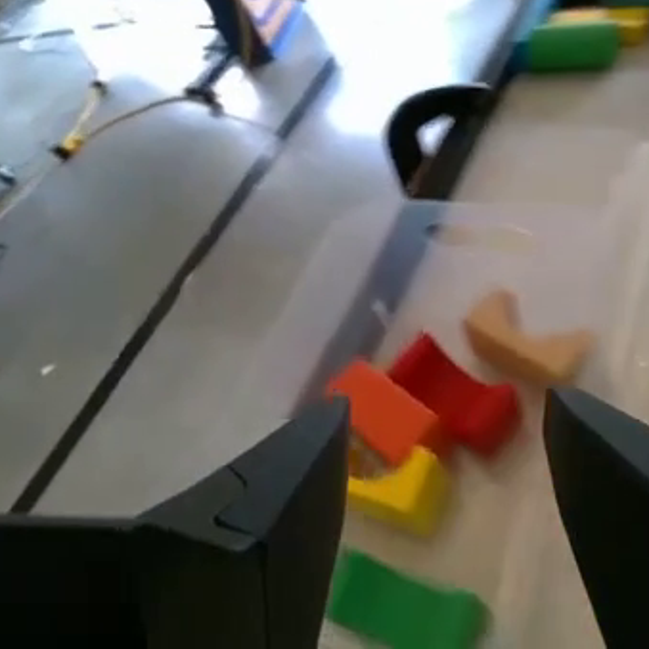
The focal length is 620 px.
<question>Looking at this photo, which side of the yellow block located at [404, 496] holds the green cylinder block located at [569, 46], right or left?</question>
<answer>Right.</answer>
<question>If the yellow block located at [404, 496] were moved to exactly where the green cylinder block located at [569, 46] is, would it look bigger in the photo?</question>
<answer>No.</answer>
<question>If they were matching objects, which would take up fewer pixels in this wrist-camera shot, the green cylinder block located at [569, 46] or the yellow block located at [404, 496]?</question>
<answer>The green cylinder block.</answer>
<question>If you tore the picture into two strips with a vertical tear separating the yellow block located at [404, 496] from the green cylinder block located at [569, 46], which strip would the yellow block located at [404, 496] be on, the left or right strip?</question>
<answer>Left.</answer>
